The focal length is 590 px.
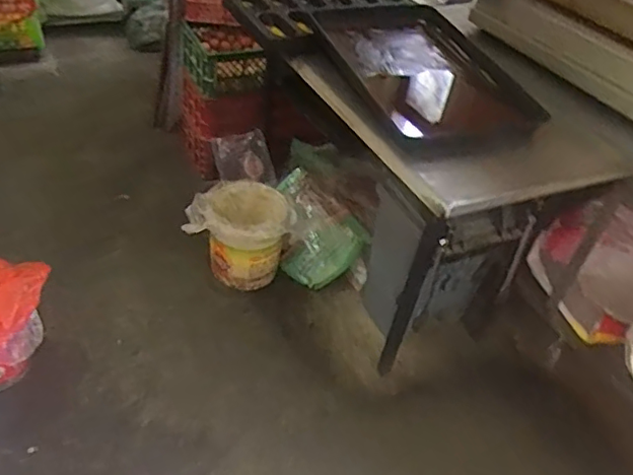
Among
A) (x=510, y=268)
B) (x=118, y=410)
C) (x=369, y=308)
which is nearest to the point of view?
(x=118, y=410)

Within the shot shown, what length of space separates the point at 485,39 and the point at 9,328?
1.806 m

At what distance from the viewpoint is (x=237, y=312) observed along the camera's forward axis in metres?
1.902

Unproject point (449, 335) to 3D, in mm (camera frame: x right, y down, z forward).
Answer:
(429, 318, 1941)

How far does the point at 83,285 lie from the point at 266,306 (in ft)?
2.007

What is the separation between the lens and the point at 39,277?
1.394 meters

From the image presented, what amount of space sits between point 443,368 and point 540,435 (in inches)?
12.55

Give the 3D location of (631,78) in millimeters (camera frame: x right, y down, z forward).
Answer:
(897, -454, 1754)

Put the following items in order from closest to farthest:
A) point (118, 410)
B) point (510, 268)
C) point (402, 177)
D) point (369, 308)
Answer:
point (402, 177), point (118, 410), point (510, 268), point (369, 308)

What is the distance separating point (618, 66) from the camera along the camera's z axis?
1.778 meters

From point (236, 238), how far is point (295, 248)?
0.273 meters

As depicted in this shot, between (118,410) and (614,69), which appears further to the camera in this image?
(614,69)

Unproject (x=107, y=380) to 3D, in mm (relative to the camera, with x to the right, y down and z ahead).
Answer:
(-602, 410, 1643)

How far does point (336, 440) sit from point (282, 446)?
14.2cm

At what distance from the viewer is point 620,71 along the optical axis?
177.6 centimetres

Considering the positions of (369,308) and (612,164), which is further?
(369,308)

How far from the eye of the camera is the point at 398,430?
1.653 m

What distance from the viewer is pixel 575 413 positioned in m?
1.742

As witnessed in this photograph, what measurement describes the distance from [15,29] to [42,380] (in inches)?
66.94

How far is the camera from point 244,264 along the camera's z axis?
5.971 feet

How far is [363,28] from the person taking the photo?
1732mm

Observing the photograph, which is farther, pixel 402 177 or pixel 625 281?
pixel 625 281

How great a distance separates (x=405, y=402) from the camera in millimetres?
1728
